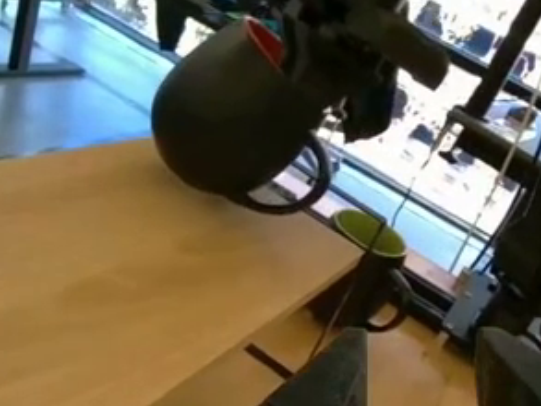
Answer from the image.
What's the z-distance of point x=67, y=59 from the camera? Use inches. 130.9 in
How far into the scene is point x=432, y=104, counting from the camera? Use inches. 124.0 in
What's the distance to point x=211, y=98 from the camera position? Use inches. 16.0 in
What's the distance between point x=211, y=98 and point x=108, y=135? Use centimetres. 243.7 cm
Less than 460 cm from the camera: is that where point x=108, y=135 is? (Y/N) Y
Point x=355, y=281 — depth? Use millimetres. 588 mm
